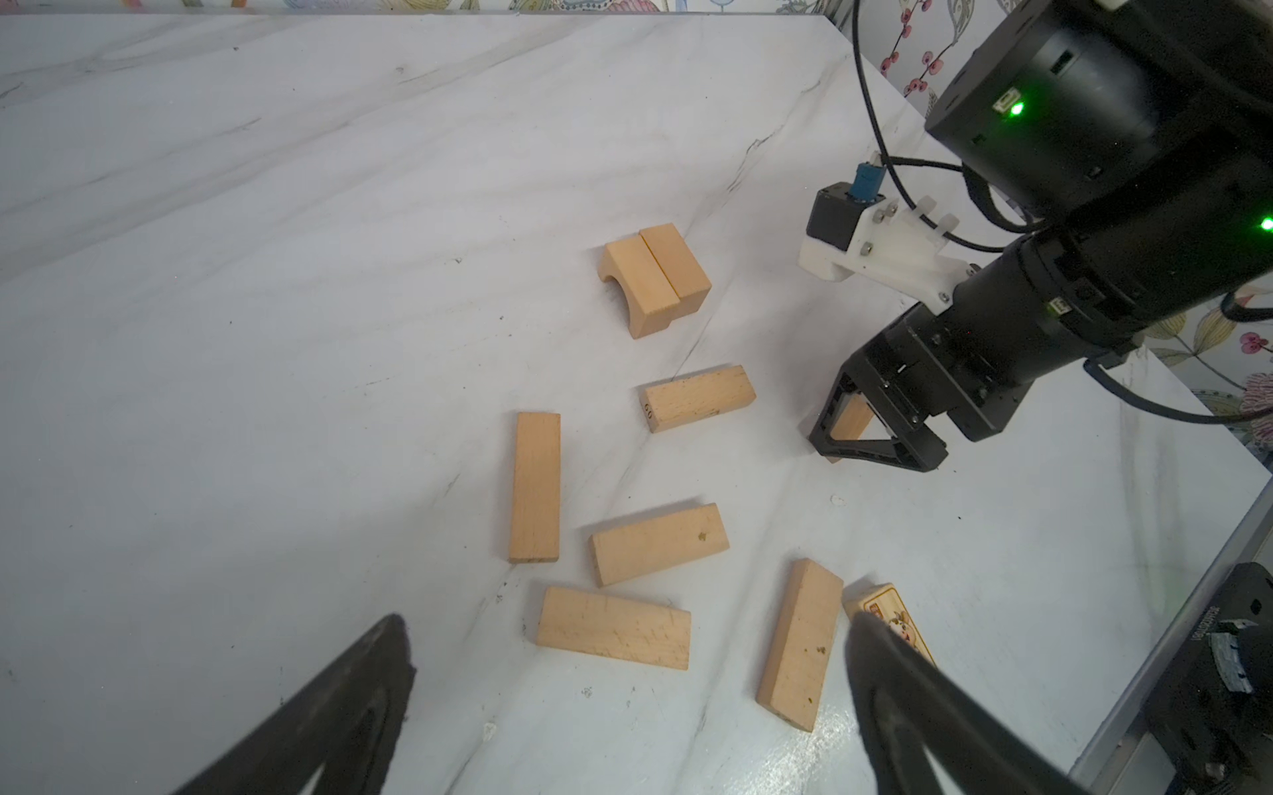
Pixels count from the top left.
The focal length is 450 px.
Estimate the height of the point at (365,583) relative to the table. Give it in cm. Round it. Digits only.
0
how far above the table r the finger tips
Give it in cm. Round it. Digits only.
15
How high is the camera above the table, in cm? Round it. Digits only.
25
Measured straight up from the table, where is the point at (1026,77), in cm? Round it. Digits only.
20
